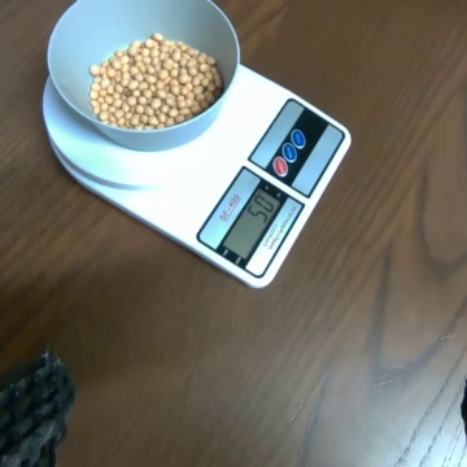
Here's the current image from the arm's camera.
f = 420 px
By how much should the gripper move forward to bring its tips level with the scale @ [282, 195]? 23.0 cm
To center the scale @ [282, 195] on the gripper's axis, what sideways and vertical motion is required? right 0.8 cm / down 4.3 cm
